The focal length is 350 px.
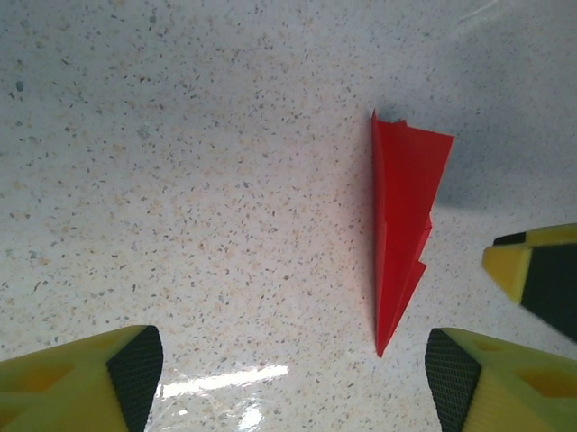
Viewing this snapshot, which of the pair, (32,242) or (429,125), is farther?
(429,125)

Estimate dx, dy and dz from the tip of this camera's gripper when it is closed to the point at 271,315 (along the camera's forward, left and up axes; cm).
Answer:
(16.0, 1.3, -3.8)

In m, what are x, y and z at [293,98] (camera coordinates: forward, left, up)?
(0.264, -0.004, 0.088)

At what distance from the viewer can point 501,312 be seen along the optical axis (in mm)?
392

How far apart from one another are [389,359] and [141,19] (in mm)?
321

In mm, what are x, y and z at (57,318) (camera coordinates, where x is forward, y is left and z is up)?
(190, 127, -56)

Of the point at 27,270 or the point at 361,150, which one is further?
the point at 361,150

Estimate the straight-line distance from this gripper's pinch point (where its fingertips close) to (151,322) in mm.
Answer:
151

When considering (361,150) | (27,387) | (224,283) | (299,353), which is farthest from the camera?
(361,150)

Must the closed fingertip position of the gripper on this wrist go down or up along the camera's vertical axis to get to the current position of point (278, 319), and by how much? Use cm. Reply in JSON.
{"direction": "down", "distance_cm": 4.2}

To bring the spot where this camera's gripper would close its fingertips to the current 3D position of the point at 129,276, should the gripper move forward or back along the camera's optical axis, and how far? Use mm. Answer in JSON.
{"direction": "forward", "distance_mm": 115}

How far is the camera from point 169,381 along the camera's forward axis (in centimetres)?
21.8

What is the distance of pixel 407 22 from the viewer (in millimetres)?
325

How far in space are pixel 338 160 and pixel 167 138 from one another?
5.25 inches

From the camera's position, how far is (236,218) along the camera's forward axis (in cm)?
24.1

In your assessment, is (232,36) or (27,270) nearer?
(27,270)

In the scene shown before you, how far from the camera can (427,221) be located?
27.0 centimetres

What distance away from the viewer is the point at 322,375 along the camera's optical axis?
27.3 centimetres

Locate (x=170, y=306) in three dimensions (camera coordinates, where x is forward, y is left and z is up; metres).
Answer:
(0.219, 0.074, -0.057)

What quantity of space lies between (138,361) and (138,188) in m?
0.148

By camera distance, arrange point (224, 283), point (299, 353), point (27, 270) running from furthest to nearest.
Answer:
1. point (299, 353)
2. point (224, 283)
3. point (27, 270)

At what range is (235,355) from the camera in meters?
0.240

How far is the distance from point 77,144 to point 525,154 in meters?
0.464

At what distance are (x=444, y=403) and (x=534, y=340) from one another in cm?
43.9

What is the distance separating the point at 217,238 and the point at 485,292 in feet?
1.000

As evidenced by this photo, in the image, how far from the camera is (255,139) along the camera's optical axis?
0.249 m

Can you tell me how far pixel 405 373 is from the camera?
0.318 meters
